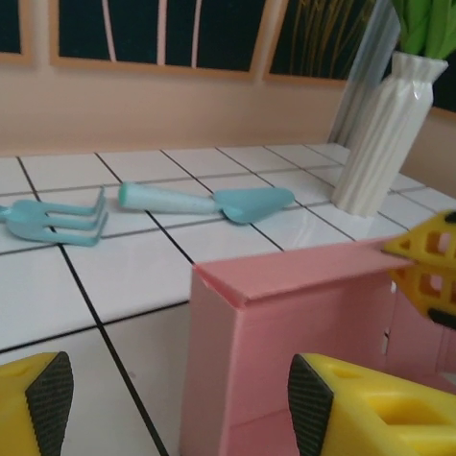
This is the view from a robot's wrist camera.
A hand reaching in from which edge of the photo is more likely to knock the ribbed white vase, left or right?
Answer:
right
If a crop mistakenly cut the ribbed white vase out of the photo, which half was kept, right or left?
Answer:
left
